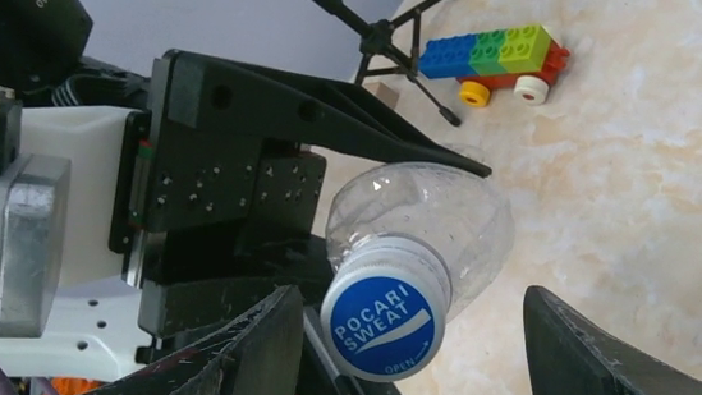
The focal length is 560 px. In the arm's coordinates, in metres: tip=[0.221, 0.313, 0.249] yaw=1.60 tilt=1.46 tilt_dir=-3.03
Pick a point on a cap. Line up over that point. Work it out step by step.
Cap: pixel (385, 309)
Spot straight below the gripper: (413, 294)
Gap right in the picture ≈ 0.007 m (measured in the arm's xy plane; from this camera angle, the point appears left of the landing spot)
Gap up in the picture ≈ -0.012 m
Picture right, in the arm's axes = (cos(yaw), sin(yaw)) = (cos(1.60), sin(1.60)) = (-0.029, 1.000)
Picture up, in the arm's axes = (-sin(yaw), cos(yaw)) = (-1.000, -0.029)
Move = gap right × picture right + gap up × picture up = 0.007 × (-0.029, 1.000) + (-0.012) × (-1.000, -0.029) = (0.012, 0.007) m
New position = tip + move = (0.221, 0.313) + (0.012, 0.007) = (0.233, 0.320) m
Distance to move = √(0.012² + 0.007²) = 0.014 m
Lined up already (within 0.02 m)? 0.014 < 0.02, so yes
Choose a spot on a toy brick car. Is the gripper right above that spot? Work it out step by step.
Toy brick car: pixel (494, 60)
Spot straight below the gripper: (413, 294)
Gap right in the picture ≈ -0.066 m (measured in the arm's xy plane; from this camera angle, the point appears right of the landing spot)
Gap up in the picture ≈ 0.293 m
Picture right, in the arm's axes = (cos(yaw), sin(yaw)) = (cos(1.60), sin(1.60)) = (-0.029, 1.000)
Picture up, in the arm's axes = (-sin(yaw), cos(yaw)) = (-1.000, -0.029)
Move = gap right × picture right + gap up × picture up = -0.066 × (-0.029, 1.000) + 0.293 × (-1.000, -0.029) = (-0.291, -0.074) m
New position = tip + move = (0.221, 0.313) + (-0.291, -0.074) = (-0.070, 0.239) m
Distance to move = √((-0.291)² + (-0.074)²) = 0.300 m
Lined up (within 0.02 m)? 0.300 ≥ 0.02, so no
